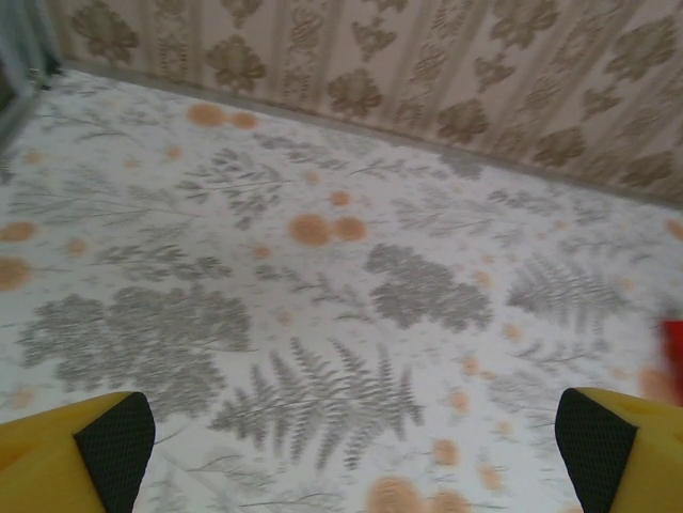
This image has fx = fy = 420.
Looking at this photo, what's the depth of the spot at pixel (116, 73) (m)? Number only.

0.464

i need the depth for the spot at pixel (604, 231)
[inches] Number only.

20.1

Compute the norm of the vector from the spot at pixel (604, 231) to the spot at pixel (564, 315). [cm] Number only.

16.4

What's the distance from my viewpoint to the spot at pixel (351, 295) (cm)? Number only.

37.1

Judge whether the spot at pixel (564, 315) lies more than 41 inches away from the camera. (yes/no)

No.

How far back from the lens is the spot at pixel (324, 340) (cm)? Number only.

34.1

